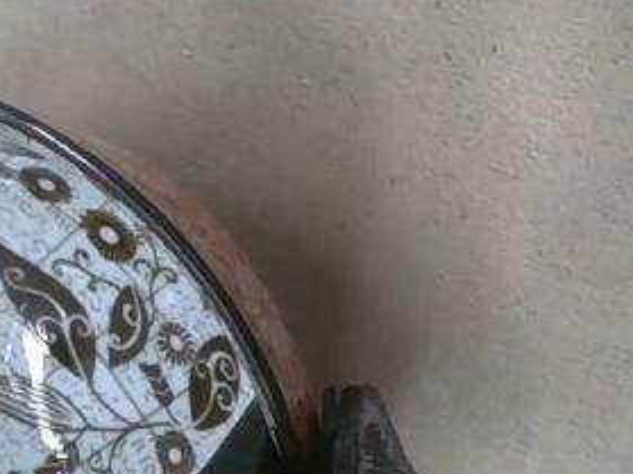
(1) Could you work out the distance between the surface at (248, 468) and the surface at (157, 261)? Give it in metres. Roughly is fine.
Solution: 0.06 metres
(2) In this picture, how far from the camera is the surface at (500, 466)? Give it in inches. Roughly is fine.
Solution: 7 inches
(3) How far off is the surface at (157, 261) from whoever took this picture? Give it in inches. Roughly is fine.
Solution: 6 inches
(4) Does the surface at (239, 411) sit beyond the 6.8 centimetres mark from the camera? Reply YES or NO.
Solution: YES
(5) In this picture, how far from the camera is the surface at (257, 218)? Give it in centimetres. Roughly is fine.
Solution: 17 centimetres
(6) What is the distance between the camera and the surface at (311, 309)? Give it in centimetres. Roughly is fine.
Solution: 17 centimetres
